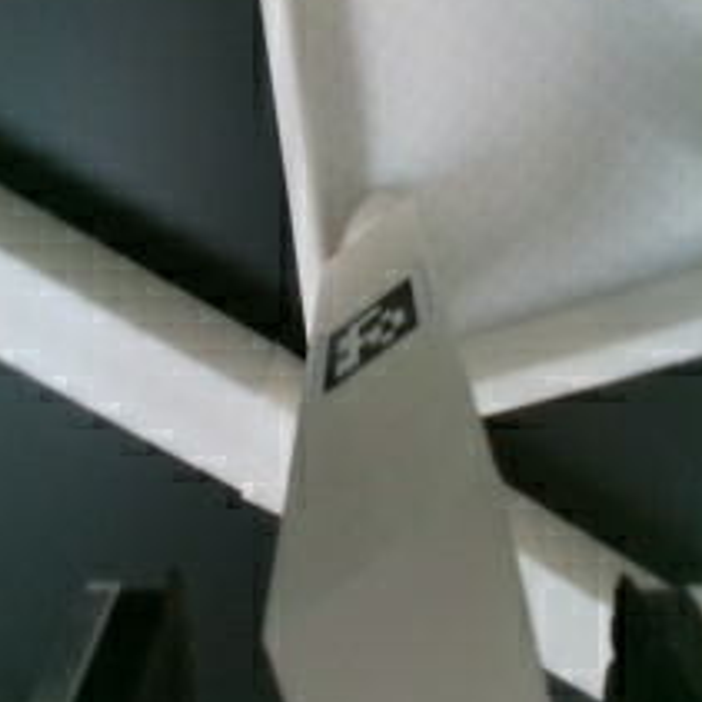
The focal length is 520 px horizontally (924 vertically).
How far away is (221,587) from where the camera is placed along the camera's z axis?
0.213 m

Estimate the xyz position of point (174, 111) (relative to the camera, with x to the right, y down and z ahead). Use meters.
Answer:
(-0.060, -0.046, 0.179)

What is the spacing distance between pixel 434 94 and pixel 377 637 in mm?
132

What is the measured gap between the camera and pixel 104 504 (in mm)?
207

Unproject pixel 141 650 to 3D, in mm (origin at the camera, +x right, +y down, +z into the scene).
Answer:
(-29, 23, 74)

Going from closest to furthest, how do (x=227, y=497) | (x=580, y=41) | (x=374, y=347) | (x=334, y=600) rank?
(x=334, y=600) → (x=374, y=347) → (x=580, y=41) → (x=227, y=497)

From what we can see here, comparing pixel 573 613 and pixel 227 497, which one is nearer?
pixel 573 613

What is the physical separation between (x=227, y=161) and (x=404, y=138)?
6.1cm

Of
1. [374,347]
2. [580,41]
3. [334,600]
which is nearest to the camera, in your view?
[334,600]

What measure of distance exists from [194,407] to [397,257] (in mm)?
77

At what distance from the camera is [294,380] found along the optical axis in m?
0.181

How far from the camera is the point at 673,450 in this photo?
19.6cm

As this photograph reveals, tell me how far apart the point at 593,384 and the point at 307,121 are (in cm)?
11.7

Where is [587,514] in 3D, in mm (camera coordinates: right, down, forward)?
(91, 35, 202)

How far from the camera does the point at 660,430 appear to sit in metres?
0.195

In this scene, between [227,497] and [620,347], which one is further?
[227,497]

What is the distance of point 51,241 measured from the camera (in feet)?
0.577

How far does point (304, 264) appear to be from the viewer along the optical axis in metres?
0.166

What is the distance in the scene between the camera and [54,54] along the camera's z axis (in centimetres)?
17.7

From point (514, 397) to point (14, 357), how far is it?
159mm

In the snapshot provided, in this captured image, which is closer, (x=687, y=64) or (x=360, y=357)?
(x=360, y=357)

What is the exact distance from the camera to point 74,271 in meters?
0.172

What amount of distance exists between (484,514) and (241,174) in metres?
0.140
